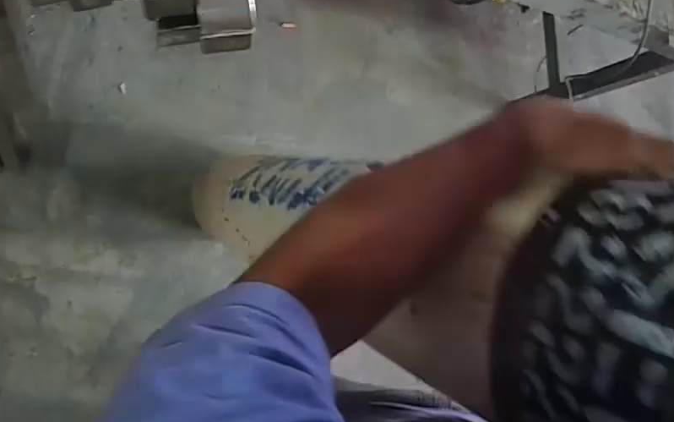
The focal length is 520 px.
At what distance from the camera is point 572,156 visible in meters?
0.313

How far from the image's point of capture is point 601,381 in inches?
9.04

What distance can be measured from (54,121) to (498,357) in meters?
1.216

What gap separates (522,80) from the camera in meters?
1.532

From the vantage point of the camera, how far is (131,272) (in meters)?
1.213

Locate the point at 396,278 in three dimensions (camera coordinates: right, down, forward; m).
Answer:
(0.036, 0.040, 0.310)

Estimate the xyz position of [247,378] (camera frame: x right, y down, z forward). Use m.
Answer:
(-0.042, 0.078, 0.232)

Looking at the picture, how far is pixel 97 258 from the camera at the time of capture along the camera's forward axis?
3.918 ft

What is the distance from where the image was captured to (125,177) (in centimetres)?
123.0

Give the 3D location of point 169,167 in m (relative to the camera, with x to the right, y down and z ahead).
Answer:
(-0.423, -0.109, 1.266)

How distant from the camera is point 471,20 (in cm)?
155.8

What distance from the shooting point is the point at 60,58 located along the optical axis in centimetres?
115.3

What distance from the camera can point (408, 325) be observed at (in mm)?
391
